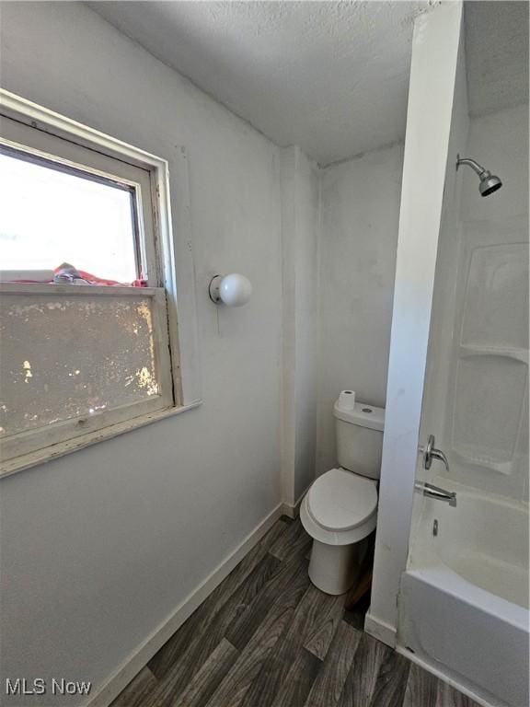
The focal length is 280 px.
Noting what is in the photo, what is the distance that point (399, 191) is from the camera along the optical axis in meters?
1.53

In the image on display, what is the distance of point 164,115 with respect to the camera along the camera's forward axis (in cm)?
99

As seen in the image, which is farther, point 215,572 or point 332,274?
point 332,274

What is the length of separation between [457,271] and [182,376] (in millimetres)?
1429

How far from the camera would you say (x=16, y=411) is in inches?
30.0

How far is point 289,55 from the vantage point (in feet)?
3.15

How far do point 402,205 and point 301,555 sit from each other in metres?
1.76

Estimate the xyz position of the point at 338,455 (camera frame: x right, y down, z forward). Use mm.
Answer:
(447, 622, 1695)

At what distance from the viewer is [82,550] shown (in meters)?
0.88

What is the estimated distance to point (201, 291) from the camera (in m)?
1.18

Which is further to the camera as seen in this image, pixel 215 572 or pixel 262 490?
pixel 262 490

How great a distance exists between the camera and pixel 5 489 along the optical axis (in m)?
0.72

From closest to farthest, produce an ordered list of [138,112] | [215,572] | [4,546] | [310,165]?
[4,546]
[138,112]
[215,572]
[310,165]

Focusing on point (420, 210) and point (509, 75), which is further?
point (509, 75)

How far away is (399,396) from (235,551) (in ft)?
3.99

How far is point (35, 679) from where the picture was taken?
2.63ft

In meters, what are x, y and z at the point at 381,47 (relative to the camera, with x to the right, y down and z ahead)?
(0.39, -1.03, 0.93)

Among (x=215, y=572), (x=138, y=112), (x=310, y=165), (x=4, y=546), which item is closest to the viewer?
(x=4, y=546)

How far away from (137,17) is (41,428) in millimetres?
1238

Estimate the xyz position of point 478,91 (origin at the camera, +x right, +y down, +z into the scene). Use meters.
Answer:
(0.88, -1.08, 1.15)

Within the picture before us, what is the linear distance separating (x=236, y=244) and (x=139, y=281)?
0.51 m

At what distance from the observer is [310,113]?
1251 mm

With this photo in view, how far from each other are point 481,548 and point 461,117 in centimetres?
196
